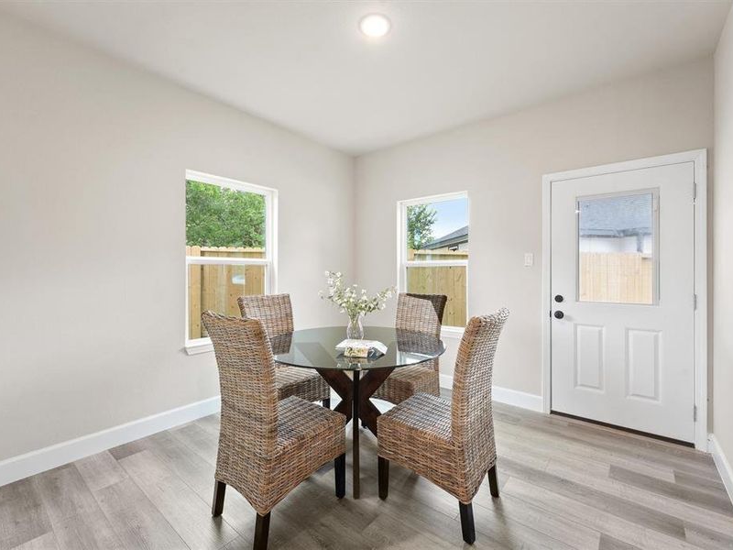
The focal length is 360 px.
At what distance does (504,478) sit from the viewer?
79.6 inches

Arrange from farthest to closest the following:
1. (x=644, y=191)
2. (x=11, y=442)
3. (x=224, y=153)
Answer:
1. (x=224, y=153)
2. (x=644, y=191)
3. (x=11, y=442)

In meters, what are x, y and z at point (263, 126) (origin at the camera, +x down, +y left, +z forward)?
(-1.38, 0.95, 3.39)

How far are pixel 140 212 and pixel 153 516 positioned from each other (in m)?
1.91

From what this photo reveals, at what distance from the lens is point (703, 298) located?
2.29m

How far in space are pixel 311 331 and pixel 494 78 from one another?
2296mm

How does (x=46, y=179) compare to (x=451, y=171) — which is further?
(x=451, y=171)

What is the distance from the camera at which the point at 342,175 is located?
4.24 meters

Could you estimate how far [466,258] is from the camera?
3499mm

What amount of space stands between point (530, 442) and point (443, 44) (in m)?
2.68

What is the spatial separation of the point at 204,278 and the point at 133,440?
1263 millimetres

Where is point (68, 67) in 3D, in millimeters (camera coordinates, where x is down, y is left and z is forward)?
(-1287, 1843, 2297)

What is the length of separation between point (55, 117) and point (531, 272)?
3.50 metres

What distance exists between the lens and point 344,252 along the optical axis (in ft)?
13.9

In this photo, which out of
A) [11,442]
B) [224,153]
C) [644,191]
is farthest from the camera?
[224,153]

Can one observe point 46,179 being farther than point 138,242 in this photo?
No

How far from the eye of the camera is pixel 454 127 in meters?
3.45

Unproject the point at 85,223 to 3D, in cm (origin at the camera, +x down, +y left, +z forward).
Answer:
(-33, 179, 237)

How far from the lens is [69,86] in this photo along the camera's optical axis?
2.30 meters

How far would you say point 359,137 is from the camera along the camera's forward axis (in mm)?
3749

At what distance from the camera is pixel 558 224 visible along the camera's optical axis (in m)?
2.86

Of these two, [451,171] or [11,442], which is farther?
[451,171]

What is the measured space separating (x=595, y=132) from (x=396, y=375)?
238cm
